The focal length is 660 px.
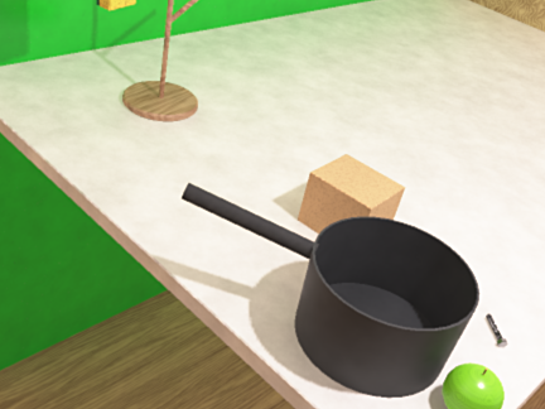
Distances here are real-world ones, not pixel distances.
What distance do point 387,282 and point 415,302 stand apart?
0.04m

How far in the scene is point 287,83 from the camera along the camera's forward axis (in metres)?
1.42

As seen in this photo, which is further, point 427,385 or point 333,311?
point 427,385

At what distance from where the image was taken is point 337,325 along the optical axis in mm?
734

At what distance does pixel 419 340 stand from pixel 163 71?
719 millimetres

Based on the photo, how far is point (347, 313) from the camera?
0.72 meters

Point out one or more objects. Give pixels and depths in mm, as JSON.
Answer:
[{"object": "box", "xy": [347, 193], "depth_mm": 942}, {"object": "pot", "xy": [380, 287], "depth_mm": 920}]

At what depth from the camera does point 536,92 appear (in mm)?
1652

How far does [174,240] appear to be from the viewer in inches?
36.48

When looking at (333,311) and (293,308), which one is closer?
(333,311)

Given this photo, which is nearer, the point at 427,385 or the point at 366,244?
the point at 427,385

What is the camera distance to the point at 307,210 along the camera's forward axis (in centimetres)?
100.1

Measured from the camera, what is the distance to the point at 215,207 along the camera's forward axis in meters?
0.78

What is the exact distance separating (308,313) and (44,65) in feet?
2.65

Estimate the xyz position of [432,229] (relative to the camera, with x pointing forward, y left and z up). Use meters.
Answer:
(1.073, -0.257, -0.040)

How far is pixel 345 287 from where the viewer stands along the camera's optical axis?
0.91m

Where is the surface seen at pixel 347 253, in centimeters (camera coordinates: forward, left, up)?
(88.3, -10.0, -6.5)

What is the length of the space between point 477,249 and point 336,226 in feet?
1.07
